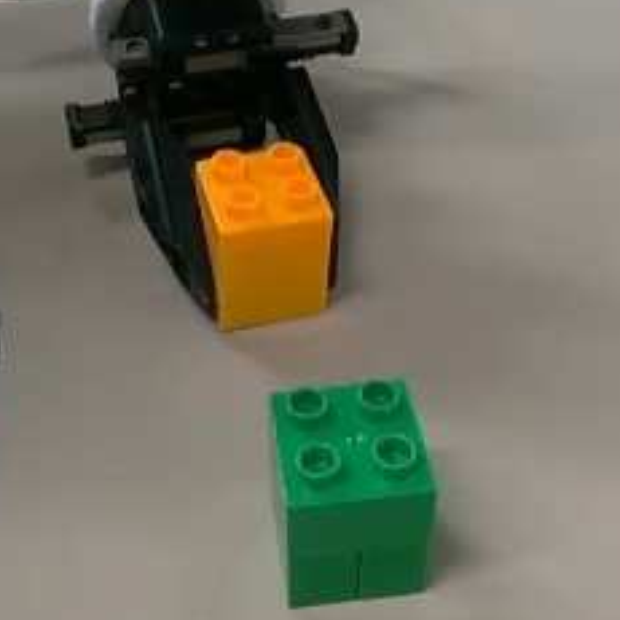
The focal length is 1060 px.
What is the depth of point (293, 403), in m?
0.227
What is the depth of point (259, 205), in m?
0.287
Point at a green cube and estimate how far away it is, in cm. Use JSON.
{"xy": [350, 465], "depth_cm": 21.8}
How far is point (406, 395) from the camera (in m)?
0.232
